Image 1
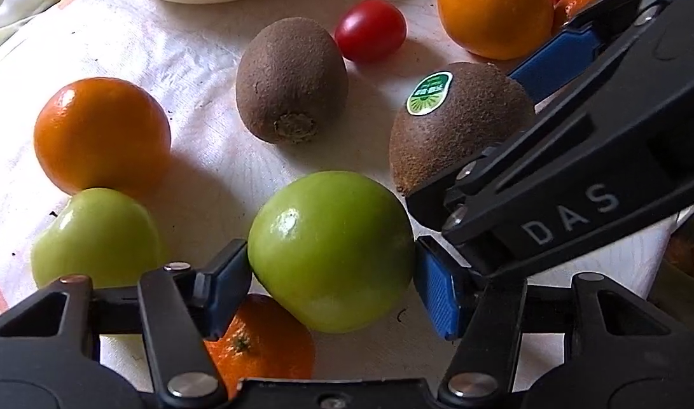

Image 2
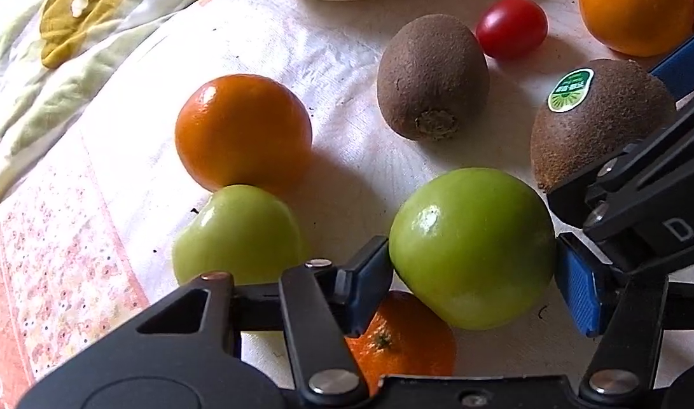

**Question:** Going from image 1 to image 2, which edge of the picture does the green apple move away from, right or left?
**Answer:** left

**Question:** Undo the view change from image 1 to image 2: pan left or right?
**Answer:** right

